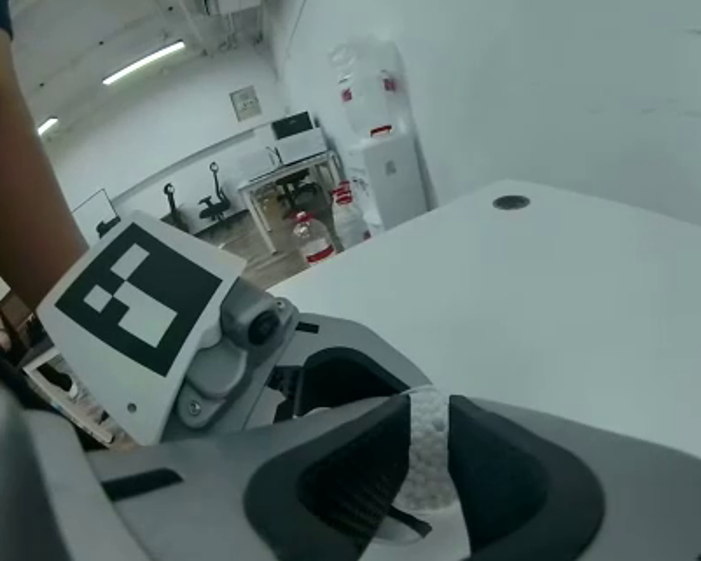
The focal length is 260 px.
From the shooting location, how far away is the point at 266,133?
189.60 inches

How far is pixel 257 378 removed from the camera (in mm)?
128

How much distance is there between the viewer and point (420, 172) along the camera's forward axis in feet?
4.164

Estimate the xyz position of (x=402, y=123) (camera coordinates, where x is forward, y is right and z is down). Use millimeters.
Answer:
(1165, 224, -776)

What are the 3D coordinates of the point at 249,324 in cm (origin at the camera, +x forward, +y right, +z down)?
(11.9, -4.5, 1.9)

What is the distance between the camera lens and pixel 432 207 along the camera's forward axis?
1.342 m

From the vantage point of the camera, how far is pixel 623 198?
388 mm

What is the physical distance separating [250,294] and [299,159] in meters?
2.815

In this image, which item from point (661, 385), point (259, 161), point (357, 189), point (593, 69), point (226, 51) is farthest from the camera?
point (226, 51)

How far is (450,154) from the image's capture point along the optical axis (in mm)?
988

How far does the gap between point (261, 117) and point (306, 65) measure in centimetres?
281.9

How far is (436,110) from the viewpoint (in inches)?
36.59

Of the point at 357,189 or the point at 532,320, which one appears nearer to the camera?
the point at 532,320

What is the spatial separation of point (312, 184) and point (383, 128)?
398.8 cm

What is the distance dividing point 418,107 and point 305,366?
48.97 inches

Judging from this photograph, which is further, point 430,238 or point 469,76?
point 469,76

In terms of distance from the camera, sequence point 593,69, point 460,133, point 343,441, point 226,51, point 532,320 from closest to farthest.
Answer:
1. point 343,441
2. point 532,320
3. point 593,69
4. point 460,133
5. point 226,51

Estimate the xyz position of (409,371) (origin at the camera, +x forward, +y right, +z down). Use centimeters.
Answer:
(15.3, 3.4, 5.5)

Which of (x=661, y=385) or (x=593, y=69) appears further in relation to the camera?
(x=593, y=69)

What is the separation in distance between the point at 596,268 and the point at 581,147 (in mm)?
472

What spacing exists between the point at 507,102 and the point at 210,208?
5.426m

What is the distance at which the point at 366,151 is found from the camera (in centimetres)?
116.5

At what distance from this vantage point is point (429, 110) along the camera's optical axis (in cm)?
97.0
